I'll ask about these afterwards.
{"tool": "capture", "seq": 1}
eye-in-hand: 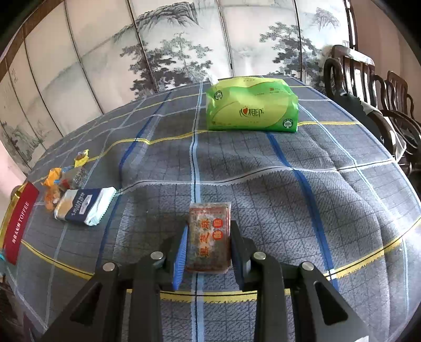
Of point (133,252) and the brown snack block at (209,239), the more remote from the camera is point (133,252).
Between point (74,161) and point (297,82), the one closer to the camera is point (74,161).
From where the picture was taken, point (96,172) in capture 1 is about 230 mm away.
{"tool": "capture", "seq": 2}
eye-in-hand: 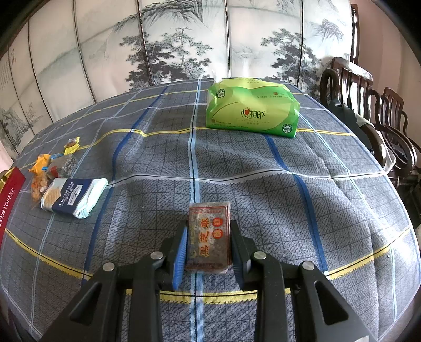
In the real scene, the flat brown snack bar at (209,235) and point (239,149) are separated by 125 mm, point to point.
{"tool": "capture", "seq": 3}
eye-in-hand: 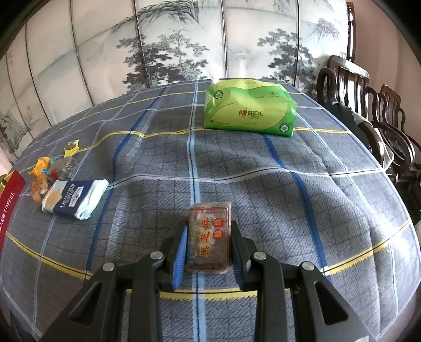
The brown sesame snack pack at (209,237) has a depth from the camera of 103 mm.
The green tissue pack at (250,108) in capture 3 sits 192 mm from the camera.
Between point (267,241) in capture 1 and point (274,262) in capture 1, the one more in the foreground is point (274,262) in capture 1.
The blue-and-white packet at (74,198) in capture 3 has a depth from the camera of 140 mm.
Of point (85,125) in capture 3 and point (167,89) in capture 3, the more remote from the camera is point (167,89) in capture 3.
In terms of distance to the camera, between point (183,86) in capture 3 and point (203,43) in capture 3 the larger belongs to point (203,43) in capture 3.
